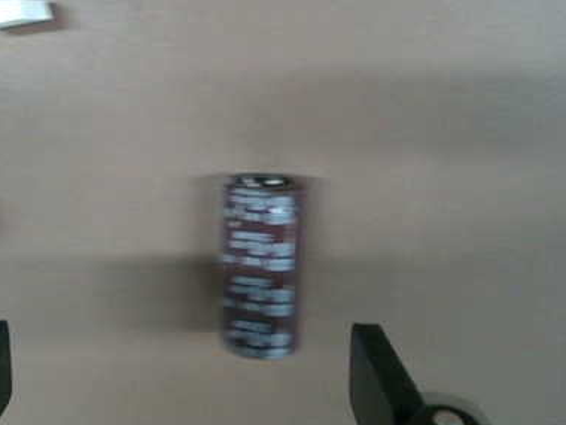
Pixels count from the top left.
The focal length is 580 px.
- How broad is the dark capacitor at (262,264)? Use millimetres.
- approximately 27mm
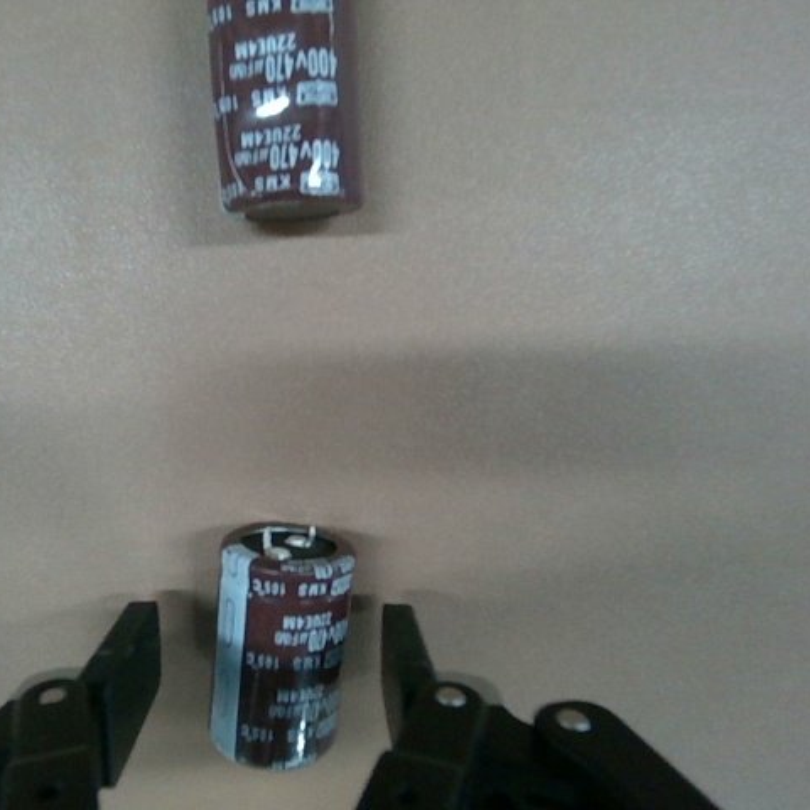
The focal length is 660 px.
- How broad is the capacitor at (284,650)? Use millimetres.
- approximately 28mm
